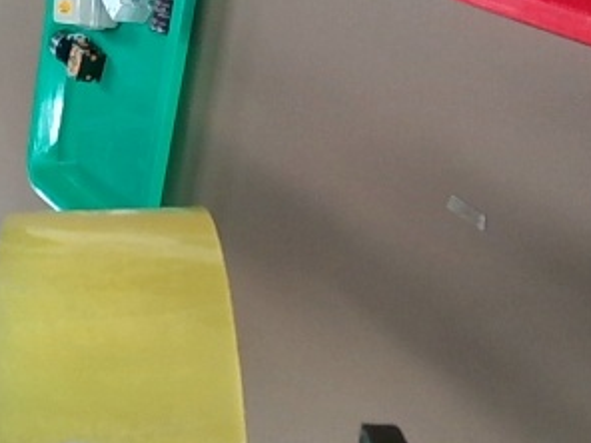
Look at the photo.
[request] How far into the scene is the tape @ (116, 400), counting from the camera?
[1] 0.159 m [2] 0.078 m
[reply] [1] 0.159 m
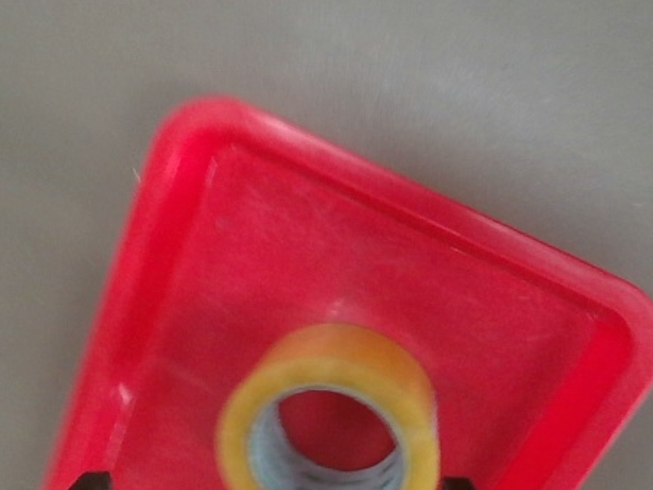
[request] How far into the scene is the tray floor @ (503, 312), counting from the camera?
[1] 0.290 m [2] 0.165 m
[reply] [1] 0.290 m
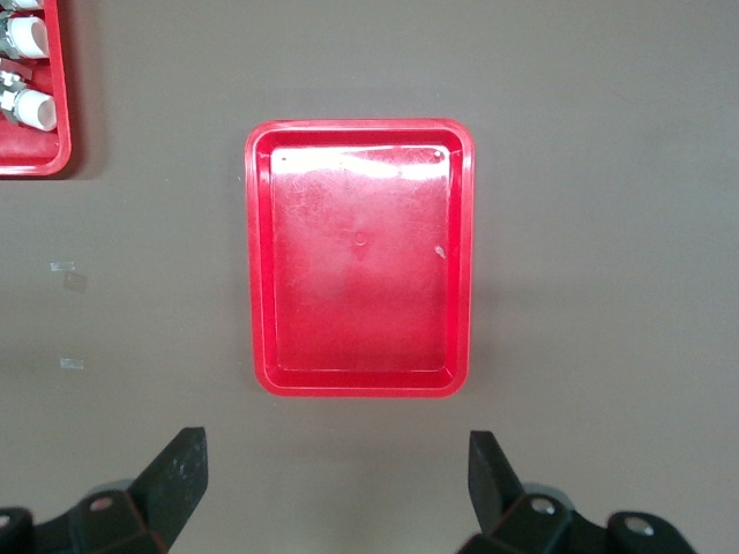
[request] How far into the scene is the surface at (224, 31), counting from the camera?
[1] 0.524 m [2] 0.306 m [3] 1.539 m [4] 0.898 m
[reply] [1] 0.524 m
